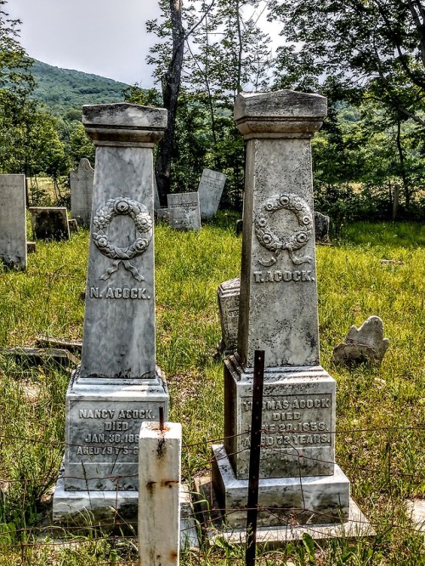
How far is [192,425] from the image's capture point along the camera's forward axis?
462 centimetres

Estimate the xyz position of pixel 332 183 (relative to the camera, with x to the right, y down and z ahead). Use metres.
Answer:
(3.52, -2.90, 17.56)

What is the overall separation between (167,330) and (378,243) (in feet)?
22.4

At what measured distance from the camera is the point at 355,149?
17.8 metres

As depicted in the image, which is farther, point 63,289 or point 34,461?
point 63,289

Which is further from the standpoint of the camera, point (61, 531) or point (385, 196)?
point (385, 196)

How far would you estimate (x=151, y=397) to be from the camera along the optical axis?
3.59 m

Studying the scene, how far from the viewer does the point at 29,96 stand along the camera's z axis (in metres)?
22.1

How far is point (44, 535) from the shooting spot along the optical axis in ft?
11.1

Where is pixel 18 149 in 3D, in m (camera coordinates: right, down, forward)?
(-6.58, -4.54, 20.31)

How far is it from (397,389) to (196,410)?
1775 mm

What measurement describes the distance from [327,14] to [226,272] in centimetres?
1169

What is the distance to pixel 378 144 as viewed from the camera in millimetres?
18312

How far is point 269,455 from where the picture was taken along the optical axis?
11.6 ft

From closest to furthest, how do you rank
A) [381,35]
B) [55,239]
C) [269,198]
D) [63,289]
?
[269,198], [63,289], [55,239], [381,35]

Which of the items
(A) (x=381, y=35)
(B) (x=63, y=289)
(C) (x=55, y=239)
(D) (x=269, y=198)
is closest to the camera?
(D) (x=269, y=198)

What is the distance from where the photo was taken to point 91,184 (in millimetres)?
14102

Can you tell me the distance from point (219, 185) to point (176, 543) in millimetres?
14717

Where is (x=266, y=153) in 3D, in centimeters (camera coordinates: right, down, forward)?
(31, -73, 339)

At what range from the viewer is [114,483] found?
11.9 feet

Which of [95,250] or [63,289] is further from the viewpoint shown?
[63,289]

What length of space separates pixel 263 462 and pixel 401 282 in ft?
18.8

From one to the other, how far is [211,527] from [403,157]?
15752mm
